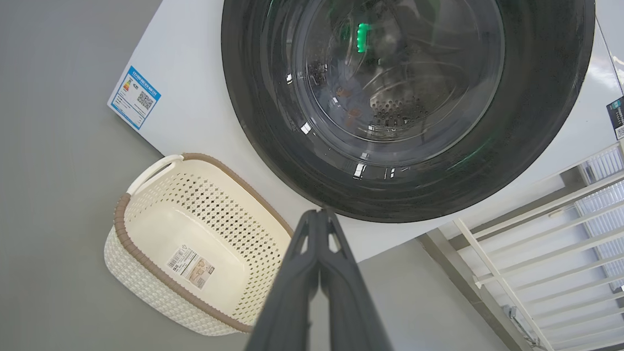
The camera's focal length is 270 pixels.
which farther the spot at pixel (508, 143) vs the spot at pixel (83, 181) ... spot at pixel (83, 181)
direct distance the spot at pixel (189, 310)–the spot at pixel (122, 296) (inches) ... 4.8
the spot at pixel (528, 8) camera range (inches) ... 10.9
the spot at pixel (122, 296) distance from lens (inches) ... 15.6
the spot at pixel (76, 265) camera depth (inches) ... 14.8
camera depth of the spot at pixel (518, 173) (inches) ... 14.1
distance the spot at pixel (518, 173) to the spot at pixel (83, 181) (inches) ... 26.0
